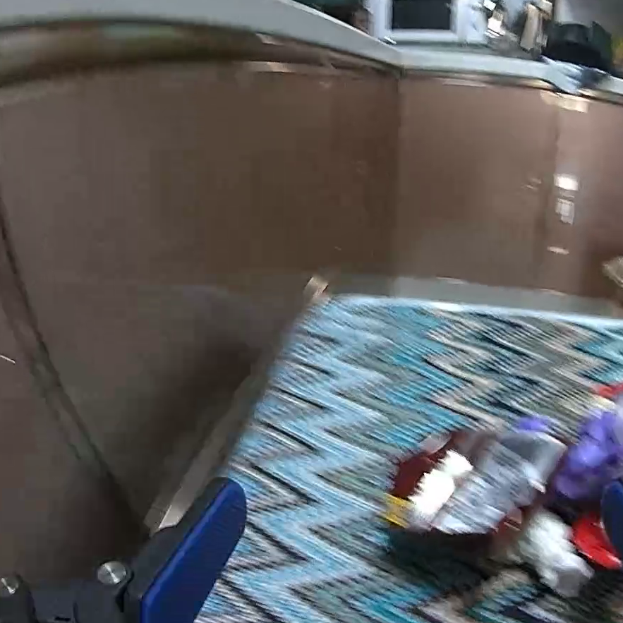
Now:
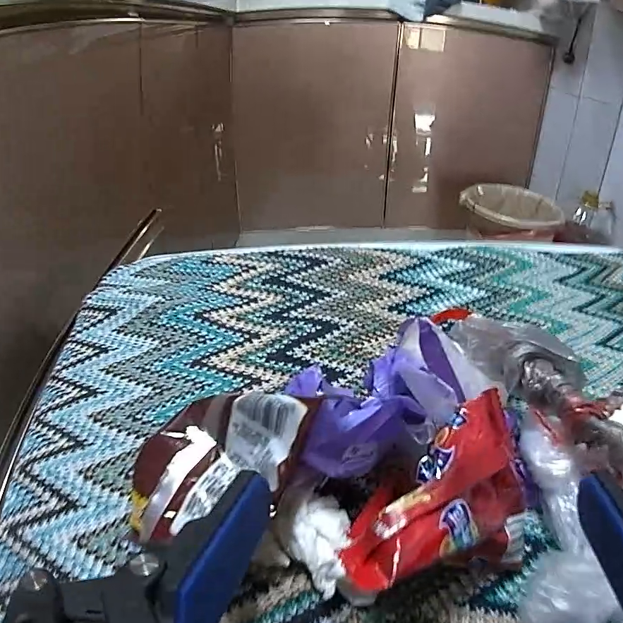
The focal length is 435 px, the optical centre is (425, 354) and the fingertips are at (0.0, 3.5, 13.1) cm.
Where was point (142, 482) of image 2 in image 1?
[400, 489]
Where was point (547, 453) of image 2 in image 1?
out of view
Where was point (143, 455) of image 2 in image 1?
[399, 467]
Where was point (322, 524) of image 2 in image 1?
[553, 532]
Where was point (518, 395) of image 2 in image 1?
out of view
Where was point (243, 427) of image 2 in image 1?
[501, 455]
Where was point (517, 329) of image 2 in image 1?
out of view
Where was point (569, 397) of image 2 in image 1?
out of view
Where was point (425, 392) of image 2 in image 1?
out of view
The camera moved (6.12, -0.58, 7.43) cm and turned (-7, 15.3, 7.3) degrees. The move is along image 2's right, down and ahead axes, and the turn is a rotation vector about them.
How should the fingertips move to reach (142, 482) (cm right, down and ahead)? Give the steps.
Match in image 1: (400, 489)
Lens distortion: too large to triangulate
Depth ≈ 16.1 cm
Right of the camera ≈ -12.9 cm
Down from the camera ≈ 5.9 cm
From the fingertips = (right, down, depth) - fingertips = (-12.9, 5.9, 16.1) - (0.0, 3.5, 13.1) = (-12.9, 2.4, 3.0) cm
Would the fingertips close on that exact spot? no
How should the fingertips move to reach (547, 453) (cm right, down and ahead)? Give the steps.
Match in image 1: out of view, so can't triangulate
Depth ≈ 19.9 cm
Right of the camera ≈ 5.9 cm
Down from the camera ≈ 4.8 cm
From the fingertips = (right, down, depth) - fingertips = (5.9, 4.8, 19.9) - (0.0, 3.5, 13.1) = (5.9, 1.3, 6.8) cm
Would the fingertips close on that exact spot? no
